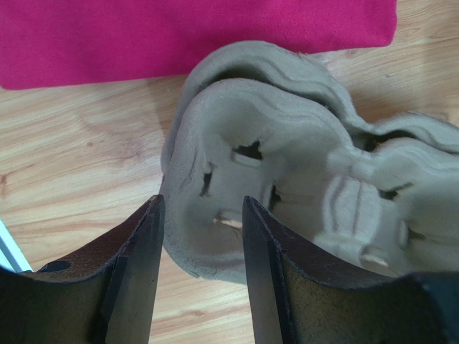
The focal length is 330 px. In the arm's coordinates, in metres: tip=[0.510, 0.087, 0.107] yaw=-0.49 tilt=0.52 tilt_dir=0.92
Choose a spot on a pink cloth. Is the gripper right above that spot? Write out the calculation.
Pink cloth: pixel (75, 30)
Spot straight below the gripper: (200, 184)
Error right in the image ≈ -0.068 m
Error up in the image ≈ 0.075 m
Image right, in the arm's axes = (cos(yaw), sin(yaw)) = (cos(-0.49), sin(-0.49)) = (0.882, -0.471)
Image up, in the arm's axes = (-sin(yaw), cos(yaw)) = (0.471, 0.882)
Move = error right · image right + error up · image up = -0.068 · (0.882, -0.471) + 0.075 · (0.471, 0.882) = (-0.025, 0.098) m
New position = tip + move = (0.510, 0.087) + (-0.025, 0.098) = (0.485, 0.185) m
Distance to move = √((-0.025)² + 0.098²) = 0.101 m
Lined up (within 0.02 m)? 0.101 ≥ 0.02, so no
